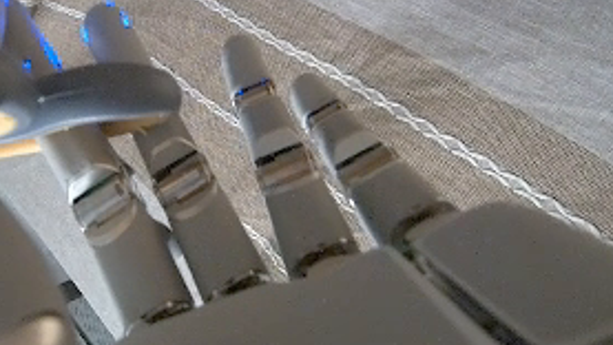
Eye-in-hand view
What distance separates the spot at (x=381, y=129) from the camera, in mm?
559 mm
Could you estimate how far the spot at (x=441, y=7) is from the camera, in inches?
21 in
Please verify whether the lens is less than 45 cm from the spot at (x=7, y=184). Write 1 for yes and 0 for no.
0
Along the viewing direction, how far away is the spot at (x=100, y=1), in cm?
70 cm
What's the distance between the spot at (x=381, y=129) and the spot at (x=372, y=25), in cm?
10 cm
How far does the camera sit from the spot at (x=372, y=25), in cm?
56 cm
